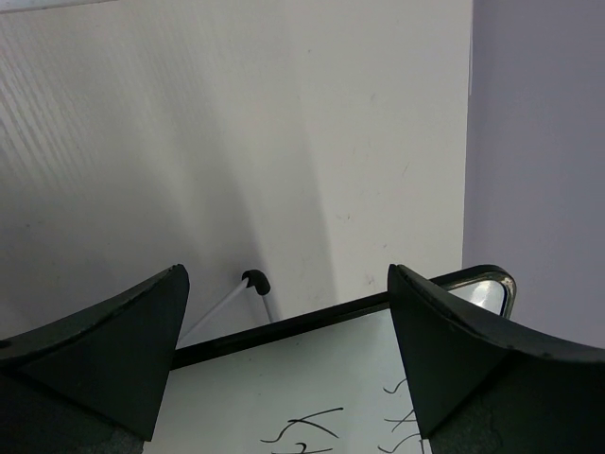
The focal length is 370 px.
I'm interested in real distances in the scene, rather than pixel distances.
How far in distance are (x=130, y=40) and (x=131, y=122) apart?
0.125ft

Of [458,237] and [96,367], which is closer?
[96,367]

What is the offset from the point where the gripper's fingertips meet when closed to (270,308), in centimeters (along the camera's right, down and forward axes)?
(-1.8, 4.4, 14.3)

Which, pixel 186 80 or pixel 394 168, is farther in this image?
pixel 394 168

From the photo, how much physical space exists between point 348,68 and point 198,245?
0.191 metres

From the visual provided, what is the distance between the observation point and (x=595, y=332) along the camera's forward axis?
588 millimetres

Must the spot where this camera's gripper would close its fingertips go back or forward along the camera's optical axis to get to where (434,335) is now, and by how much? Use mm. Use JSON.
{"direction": "back", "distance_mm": 50}

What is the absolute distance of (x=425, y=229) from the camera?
0.500 m

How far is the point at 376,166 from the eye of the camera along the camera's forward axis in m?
0.370

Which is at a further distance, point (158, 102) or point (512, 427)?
point (158, 102)

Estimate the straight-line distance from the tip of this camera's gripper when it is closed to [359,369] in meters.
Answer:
0.052

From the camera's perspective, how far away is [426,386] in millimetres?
106

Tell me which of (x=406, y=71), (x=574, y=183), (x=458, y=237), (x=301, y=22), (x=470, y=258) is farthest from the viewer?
(x=470, y=258)

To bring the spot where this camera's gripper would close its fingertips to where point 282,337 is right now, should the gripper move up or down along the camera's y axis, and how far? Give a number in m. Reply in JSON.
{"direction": "down", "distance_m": 0.023}

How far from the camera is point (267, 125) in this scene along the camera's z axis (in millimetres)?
251

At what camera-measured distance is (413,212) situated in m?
0.457

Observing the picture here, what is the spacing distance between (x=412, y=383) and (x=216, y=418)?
7.9 cm

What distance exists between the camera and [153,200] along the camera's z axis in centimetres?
20.1

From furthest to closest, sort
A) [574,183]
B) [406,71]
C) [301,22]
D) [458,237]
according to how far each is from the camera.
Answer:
[458,237]
[574,183]
[406,71]
[301,22]

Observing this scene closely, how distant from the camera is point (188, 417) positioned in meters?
0.144

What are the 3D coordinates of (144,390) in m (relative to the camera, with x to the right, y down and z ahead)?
(-0.046, 0.046, 0.107)

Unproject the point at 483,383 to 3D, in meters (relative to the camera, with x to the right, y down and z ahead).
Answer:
(0.036, 0.030, 0.073)

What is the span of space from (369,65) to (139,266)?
9.98 inches

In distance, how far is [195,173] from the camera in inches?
8.57

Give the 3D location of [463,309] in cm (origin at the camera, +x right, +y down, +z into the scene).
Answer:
(4.2, 2.0, 9.6)

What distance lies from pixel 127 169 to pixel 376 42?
249 millimetres

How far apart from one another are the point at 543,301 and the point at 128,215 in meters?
0.675
